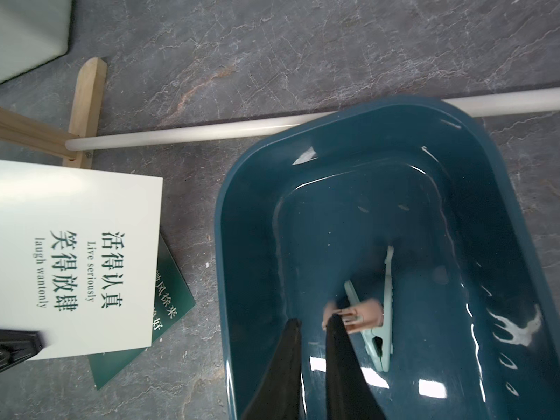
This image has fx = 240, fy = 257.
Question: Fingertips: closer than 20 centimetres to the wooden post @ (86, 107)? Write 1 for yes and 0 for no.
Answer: 0

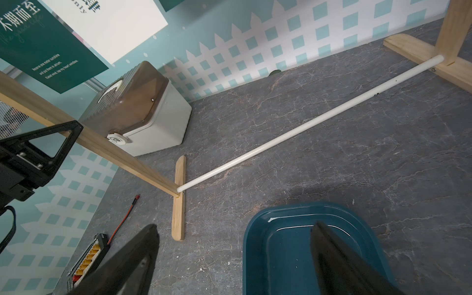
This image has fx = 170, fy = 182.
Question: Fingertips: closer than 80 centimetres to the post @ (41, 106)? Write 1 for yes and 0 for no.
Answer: 1

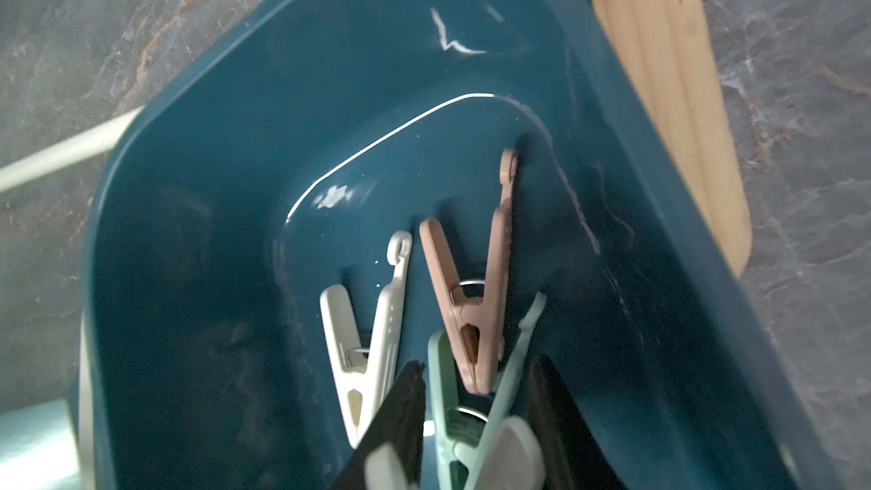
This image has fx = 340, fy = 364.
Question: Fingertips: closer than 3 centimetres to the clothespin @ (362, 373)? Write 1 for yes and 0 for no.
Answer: 0

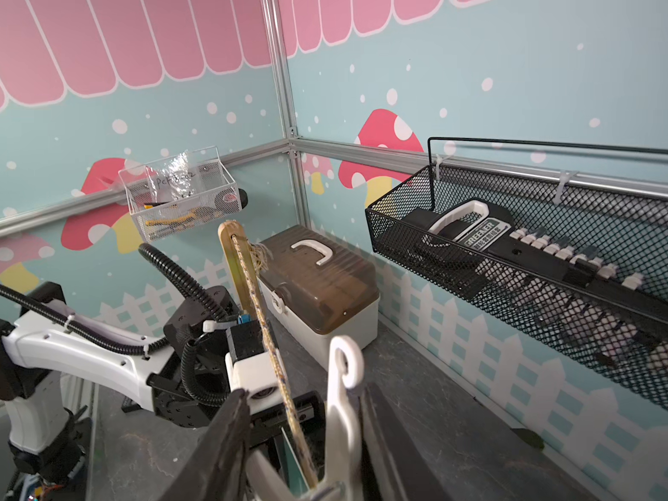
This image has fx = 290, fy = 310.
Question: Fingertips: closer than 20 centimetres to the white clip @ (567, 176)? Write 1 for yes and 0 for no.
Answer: 0

